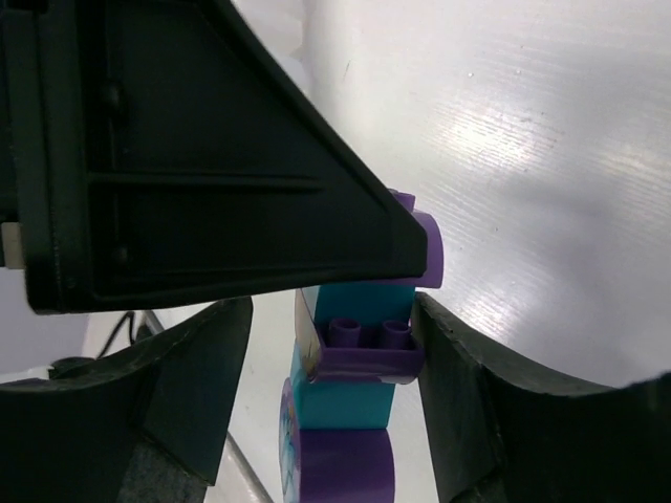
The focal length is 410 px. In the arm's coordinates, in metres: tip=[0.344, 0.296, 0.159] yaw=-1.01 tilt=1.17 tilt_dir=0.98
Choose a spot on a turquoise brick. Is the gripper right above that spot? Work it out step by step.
Turquoise brick: pixel (371, 304)
Going straight down, the gripper lands at: (328, 300)
Offset right in the picture ≈ 0.028 m
Offset up in the picture ≈ -0.001 m
Picture right, in the arm's axes = (cos(yaw), sin(yaw)) = (cos(-1.01), sin(-1.01)) = (0.532, -0.847)
Picture up, in the arm's axes = (-sin(yaw), cos(yaw)) = (0.847, 0.532)
Move = offset right × picture right + offset up × picture up = 0.028 × (0.532, -0.847) + (-0.001) × (0.847, 0.532) = (0.014, -0.024) m
New position = tip + move = (0.344, 0.296) + (0.014, -0.024) = (0.358, 0.272) m
Distance to move = √(0.014² + (-0.024)²) = 0.028 m
Lined up (within 0.02 m)? 0.028 ≥ 0.02, so no
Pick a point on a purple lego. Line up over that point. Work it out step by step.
Purple lego: pixel (329, 465)
Going straight down, the gripper lands at: (328, 300)
Offset right in the picture ≈ 0.013 m
Offset up in the picture ≈ -0.052 m
Picture right, in the arm's axes = (cos(yaw), sin(yaw)) = (cos(-1.01), sin(-1.01)) = (0.532, -0.847)
Picture up, in the arm's axes = (-sin(yaw), cos(yaw)) = (0.847, 0.532)
Move = offset right × picture right + offset up × picture up = 0.013 × (0.532, -0.847) + (-0.052) × (0.847, 0.532) = (-0.037, -0.039) m
New position = tip + move = (0.344, 0.296) + (-0.037, -0.039) = (0.307, 0.257) m
Distance to move = √((-0.037)² + (-0.039)²) = 0.054 m
Lined up to begin with (within 0.02 m)? 0.054 ≥ 0.02, so no
